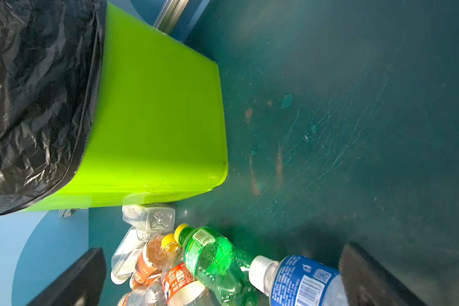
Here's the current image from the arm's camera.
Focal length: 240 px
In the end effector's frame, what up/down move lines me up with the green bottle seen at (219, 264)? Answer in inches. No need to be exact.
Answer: down by 8 inches
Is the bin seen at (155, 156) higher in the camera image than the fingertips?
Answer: yes
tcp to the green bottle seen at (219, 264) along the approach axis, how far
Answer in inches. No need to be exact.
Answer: 5 inches
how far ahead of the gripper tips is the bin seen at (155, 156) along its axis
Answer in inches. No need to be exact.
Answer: 8 inches
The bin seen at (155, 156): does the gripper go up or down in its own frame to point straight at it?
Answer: down
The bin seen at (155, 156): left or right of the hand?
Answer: left
